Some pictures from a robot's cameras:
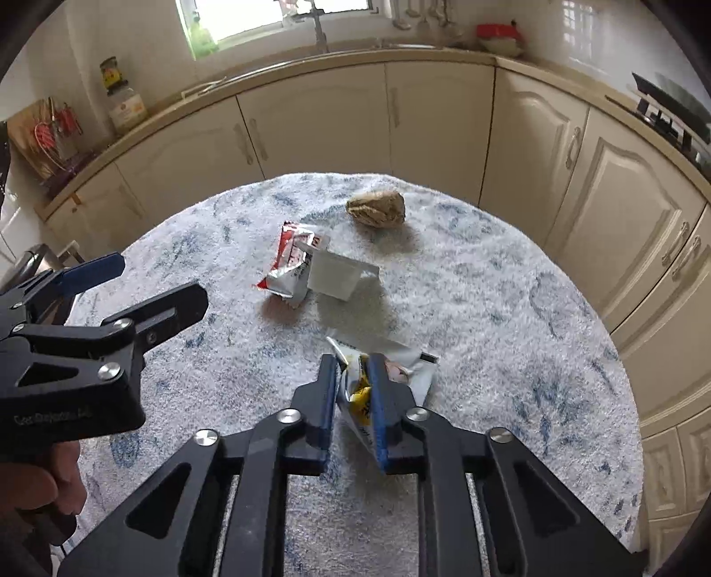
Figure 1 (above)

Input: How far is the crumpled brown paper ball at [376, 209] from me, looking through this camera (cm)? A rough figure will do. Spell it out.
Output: Eighteen centimetres.
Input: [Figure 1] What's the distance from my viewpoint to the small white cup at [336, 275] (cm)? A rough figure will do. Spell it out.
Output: Sixteen centimetres.
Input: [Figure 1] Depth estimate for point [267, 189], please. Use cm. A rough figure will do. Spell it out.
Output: Twenty-six centimetres.
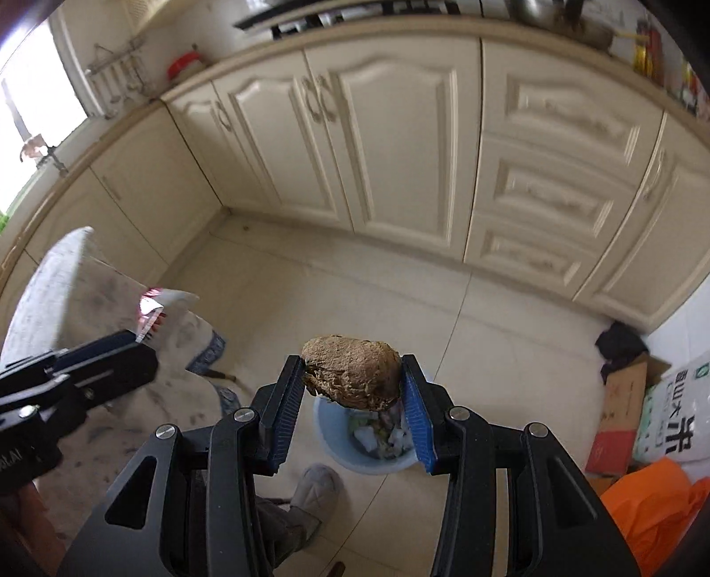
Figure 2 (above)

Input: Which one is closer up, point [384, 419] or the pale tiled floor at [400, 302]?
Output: Point [384, 419].
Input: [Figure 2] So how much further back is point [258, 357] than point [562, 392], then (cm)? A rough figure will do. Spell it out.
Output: Twenty-seven centimetres.
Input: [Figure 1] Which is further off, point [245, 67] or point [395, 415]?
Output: Point [245, 67].
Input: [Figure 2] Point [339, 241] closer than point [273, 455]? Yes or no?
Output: No.
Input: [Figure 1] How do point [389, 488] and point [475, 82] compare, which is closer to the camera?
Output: Point [389, 488].
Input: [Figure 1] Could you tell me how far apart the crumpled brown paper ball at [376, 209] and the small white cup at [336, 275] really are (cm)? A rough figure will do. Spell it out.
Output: Six centimetres.
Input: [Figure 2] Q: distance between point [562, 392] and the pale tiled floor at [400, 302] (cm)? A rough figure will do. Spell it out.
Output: Sixty-three centimetres.
